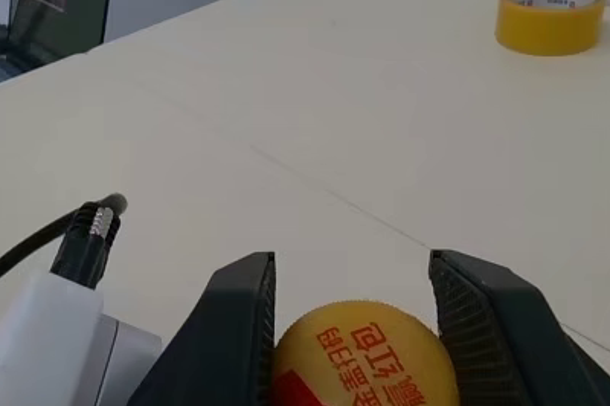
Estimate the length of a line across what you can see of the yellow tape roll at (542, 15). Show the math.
Actual size: about 8.2 cm
Edges: (499, 11), (599, 22)
Size in pixels = sqrt((599 - 499)^2 + (22 - 11)^2) = 101 px
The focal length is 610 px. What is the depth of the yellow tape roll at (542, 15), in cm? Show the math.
Depth = focal length * actual size / size in pixels = 610 * 8.2 / 101 = 49.5 cm
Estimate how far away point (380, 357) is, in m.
0.08
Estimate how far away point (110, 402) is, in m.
0.12
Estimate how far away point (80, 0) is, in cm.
88.9
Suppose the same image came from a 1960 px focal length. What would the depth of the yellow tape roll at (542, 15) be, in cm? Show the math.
Depth = focal length * actual size / size in pixels = 1960 * 8.2 / 101 = 159.1 cm
